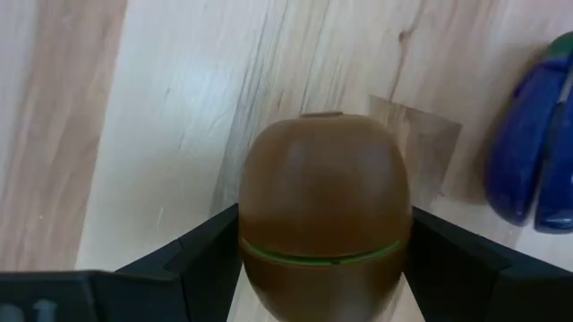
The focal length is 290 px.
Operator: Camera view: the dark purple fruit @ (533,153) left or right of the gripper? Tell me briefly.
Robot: The dark purple fruit @ (533,153)? right.
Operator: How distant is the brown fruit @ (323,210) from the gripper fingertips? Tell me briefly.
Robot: Around 3.9 cm, I'd say.
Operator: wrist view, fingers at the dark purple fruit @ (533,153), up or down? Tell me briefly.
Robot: Should be up.
